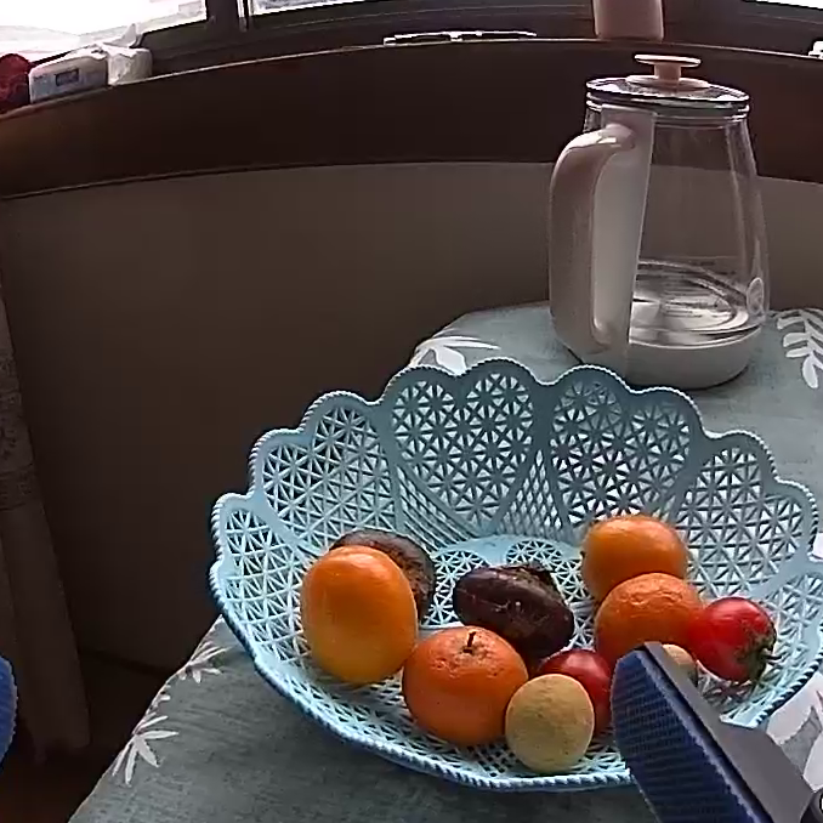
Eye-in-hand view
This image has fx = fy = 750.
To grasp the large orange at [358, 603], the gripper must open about 3.6 cm.
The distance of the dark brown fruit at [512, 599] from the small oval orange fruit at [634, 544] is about 5.8 cm.
